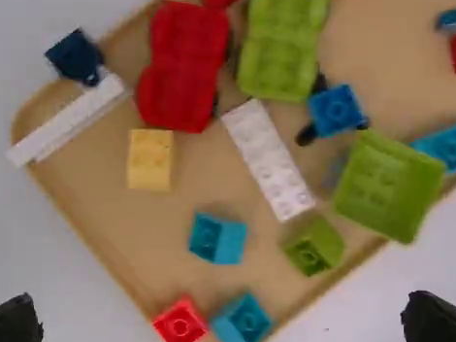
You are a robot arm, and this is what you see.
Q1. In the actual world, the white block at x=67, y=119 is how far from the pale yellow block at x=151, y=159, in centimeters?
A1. Best guess: 6.6 cm.

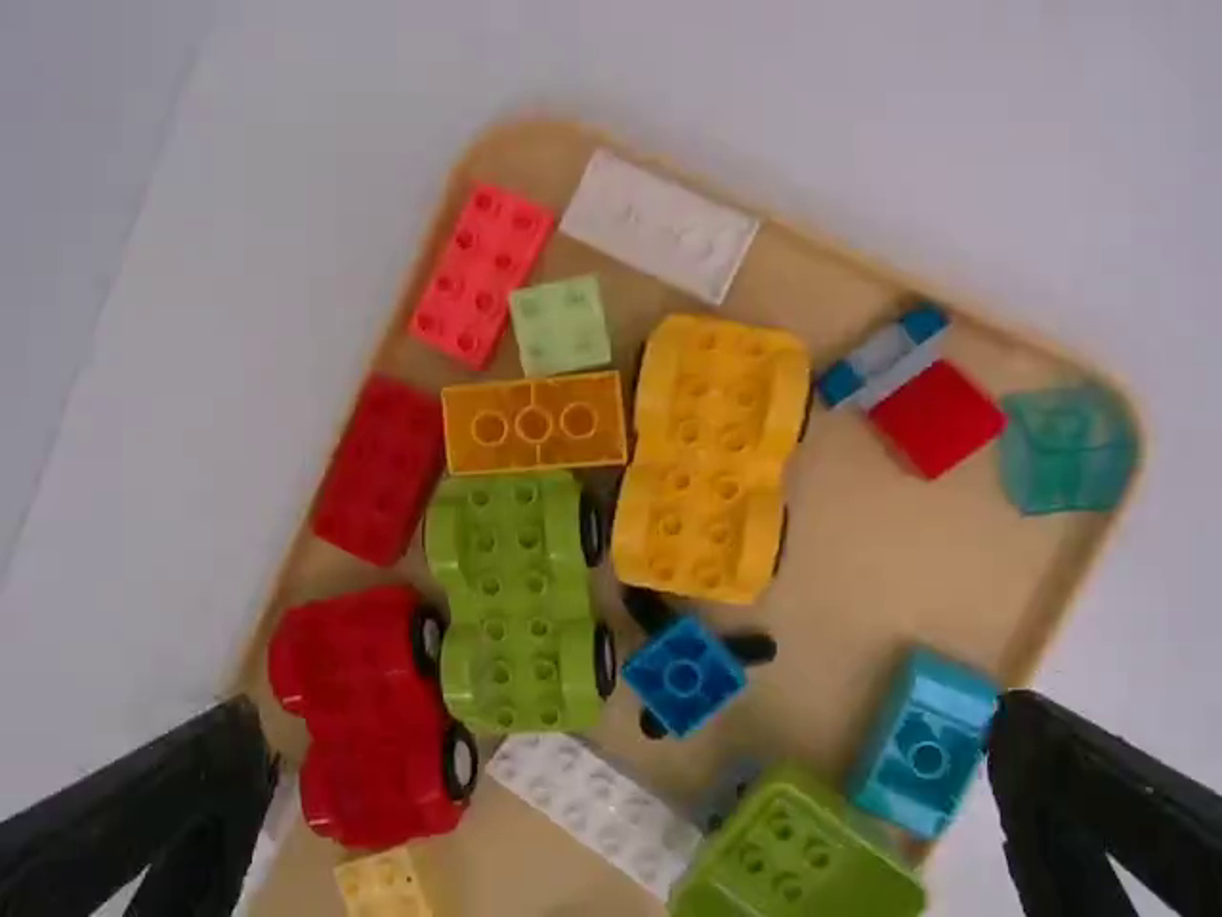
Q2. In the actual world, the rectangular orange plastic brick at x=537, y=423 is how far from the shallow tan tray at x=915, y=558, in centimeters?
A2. Best guess: 14.6 cm.

